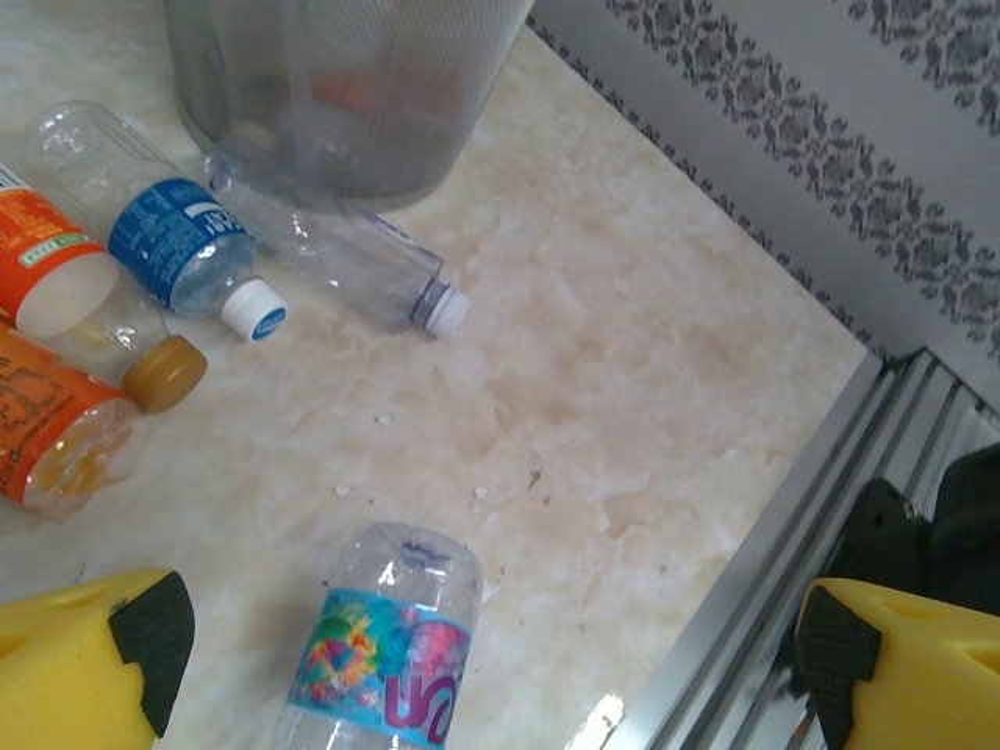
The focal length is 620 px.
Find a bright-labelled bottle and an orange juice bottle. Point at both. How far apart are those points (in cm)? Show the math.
Bright-labelled bottle: pixel (377, 683), depth ≈ 23.5 cm
Orange juice bottle: pixel (71, 425), depth ≈ 25.1 cm
Difference in the image plane ≈ 16.2 cm
Depth difference = 25.1 − 23.5 = 1.6 cm
Straight-line distance = √(difference in the image plane² + depth difference²) = √(16.2² + 1.6²) = 16.3 cm
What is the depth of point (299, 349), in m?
0.38
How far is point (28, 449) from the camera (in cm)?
24.4
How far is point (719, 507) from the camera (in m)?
0.43
